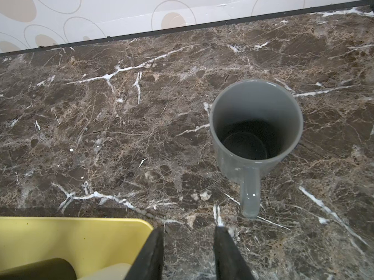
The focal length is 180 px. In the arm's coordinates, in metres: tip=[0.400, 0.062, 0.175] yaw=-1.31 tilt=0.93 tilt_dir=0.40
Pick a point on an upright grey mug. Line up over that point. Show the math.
Upright grey mug: at (257, 123)
Where the gripper would land: (209, 230)
Gap right in the image ≈ 0.072 m
Gap up in the image ≈ 0.117 m
Image right, in the arm's axes = (cos(yaw), sin(yaw)) = (cos(-1.31), sin(-1.31)) = (0.258, -0.966)
Image up, in the arm's axes = (-sin(yaw), cos(yaw)) = (0.966, 0.258)
Move = gap right * image right + gap up * image up = 0.072 * (0.258, -0.966) + 0.117 * (0.966, 0.258) = (0.132, -0.039) m
Target = tip + move = (0.400, 0.062) + (0.132, -0.039) = (0.532, 0.023) m
Length of the move = sqrt(0.132^2 + (-0.039)^2) = 0.138 m
Lined up to begin with (within 0.02 m)? 0.138 >= 0.02, so no
